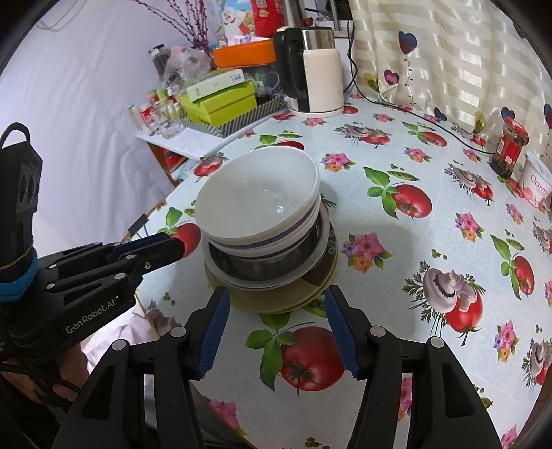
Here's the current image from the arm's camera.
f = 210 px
### Judging by depth only, is the point at [144, 77] nearer to the viewer than the olive plates at pixel [304, 294]?
nope

### In this picture, how far from the camera is the point at [169, 317]?
232 mm

### Camera-wise, the white bowl at pixel [257, 197] or the point at [262, 247], which is closer?
the point at [262, 247]

### I'm trying to tell which is farther from the camera, the point at [247, 181] or the point at [324, 174].
the point at [324, 174]

### Find the real distance, not the image one, between the point at [169, 317] and the olive plates at pixel [304, 294].
174 mm

### Farther one, the point at [410, 182] or the point at [388, 106]?
the point at [388, 106]

